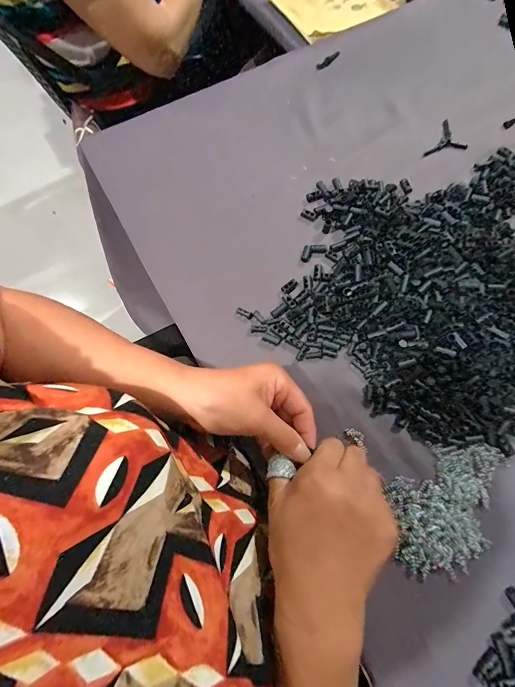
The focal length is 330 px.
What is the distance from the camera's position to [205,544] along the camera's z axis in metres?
0.212

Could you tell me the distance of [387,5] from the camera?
0.547 metres

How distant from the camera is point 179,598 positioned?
186mm

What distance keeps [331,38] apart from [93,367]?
0.597 meters

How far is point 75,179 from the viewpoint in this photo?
104.5 centimetres

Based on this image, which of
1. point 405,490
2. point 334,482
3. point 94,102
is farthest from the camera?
point 94,102

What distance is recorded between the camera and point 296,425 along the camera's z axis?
0.292 meters

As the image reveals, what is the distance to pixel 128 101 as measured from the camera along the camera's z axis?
61.5cm

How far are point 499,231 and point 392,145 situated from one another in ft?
0.570

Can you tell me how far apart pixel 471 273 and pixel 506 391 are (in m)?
0.127

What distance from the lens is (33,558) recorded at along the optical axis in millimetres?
150

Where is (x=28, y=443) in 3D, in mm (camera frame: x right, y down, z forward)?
(-119, 52, 166)

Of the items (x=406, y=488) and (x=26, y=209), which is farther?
(x=26, y=209)

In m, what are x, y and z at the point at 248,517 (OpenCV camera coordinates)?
(-0.009, 0.139, 0.269)

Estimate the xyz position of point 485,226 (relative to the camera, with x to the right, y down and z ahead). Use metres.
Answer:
(0.262, -0.136, 0.395)

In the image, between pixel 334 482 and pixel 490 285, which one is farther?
pixel 490 285

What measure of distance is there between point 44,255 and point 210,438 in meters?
1.229

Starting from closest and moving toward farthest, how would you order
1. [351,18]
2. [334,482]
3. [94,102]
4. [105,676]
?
[105,676] → [334,482] → [351,18] → [94,102]

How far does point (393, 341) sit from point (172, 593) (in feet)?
0.919

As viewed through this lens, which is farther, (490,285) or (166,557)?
(490,285)

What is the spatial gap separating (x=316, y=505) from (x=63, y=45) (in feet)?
2.365

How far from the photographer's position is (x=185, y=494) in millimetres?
214

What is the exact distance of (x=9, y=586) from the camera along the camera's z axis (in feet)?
0.455
